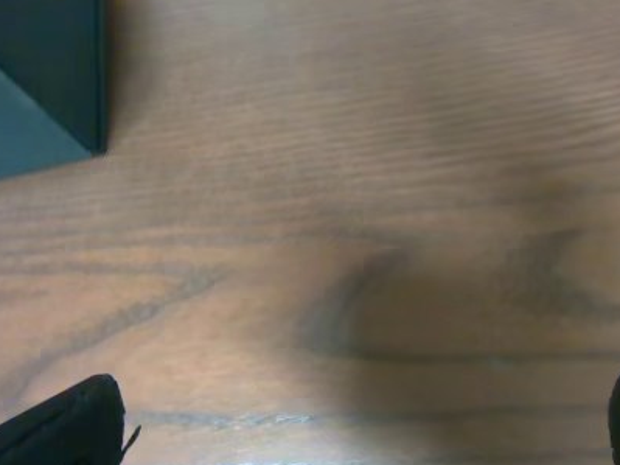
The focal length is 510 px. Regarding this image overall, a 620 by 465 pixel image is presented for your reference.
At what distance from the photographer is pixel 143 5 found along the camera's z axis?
0.30 meters

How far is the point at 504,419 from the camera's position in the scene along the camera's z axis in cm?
19.3

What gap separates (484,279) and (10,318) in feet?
0.71

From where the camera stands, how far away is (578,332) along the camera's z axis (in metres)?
0.20

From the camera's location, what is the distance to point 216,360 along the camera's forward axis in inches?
8.75

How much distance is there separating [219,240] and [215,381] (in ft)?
0.21

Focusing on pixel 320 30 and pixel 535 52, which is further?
pixel 320 30

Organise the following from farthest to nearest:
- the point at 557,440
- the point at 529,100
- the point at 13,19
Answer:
the point at 529,100 → the point at 13,19 → the point at 557,440

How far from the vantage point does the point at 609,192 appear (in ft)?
0.71

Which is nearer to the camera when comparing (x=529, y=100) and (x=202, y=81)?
(x=529, y=100)

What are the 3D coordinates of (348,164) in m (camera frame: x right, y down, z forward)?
(0.019, -0.033, 0.245)

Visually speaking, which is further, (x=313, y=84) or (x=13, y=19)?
(x=313, y=84)

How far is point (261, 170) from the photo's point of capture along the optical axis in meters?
0.25

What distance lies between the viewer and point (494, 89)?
0.808 ft

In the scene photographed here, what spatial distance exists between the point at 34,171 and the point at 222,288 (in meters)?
0.12

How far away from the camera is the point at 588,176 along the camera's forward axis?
0.22 meters

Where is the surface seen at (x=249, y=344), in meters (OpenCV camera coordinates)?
(-0.026, 0.048, 0.222)

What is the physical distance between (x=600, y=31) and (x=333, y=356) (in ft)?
0.70

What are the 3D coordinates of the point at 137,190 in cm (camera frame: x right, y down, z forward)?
(-8.5, -2.1, 25.9)

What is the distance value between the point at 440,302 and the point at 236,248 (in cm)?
9.6

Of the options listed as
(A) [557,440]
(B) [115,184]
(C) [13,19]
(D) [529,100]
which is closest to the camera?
(A) [557,440]

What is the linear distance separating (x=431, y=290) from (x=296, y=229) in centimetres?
6.8

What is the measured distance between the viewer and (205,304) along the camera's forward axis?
0.23 metres
